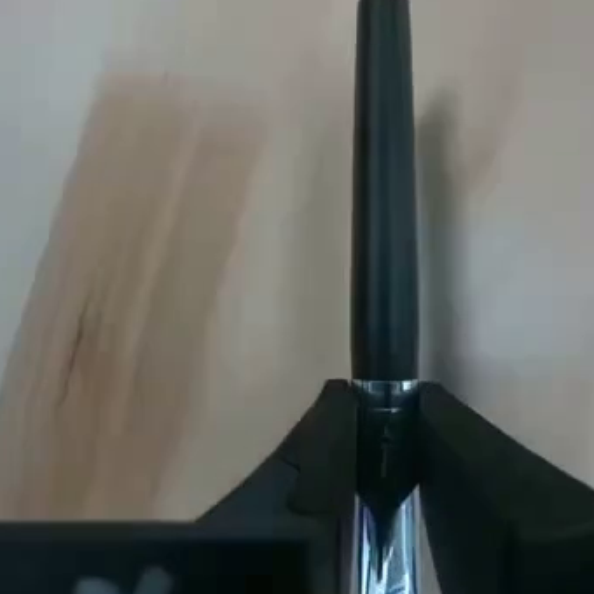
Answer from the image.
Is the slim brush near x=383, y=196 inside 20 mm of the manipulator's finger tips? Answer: no
